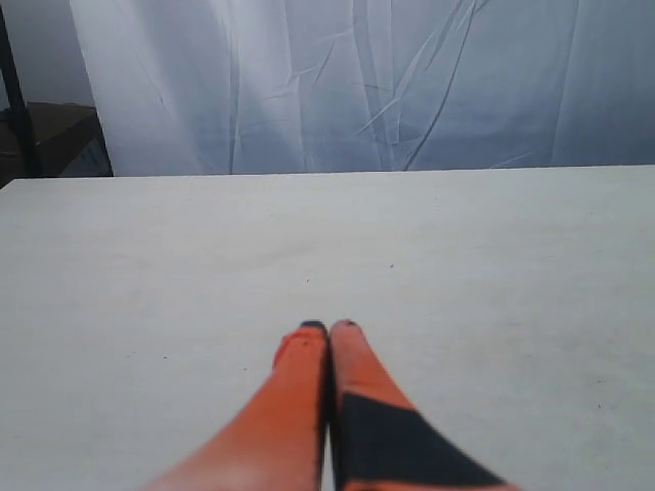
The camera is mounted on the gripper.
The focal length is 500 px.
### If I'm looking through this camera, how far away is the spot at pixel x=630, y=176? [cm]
68.3 centimeters

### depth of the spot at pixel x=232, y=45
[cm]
75.6 centimeters

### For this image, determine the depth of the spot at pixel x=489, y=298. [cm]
45.4 centimeters

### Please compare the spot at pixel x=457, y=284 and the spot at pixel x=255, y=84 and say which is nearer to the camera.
the spot at pixel x=457, y=284

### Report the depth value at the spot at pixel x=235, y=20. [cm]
74.1 centimeters

